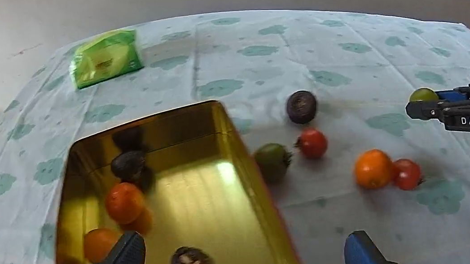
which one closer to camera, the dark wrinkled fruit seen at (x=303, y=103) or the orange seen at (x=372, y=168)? The orange.
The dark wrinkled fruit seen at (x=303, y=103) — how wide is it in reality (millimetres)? 37 mm.
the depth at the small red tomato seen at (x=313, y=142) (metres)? 0.277 m.
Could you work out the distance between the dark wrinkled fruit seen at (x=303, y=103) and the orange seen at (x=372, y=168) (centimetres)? 12.1 cm.
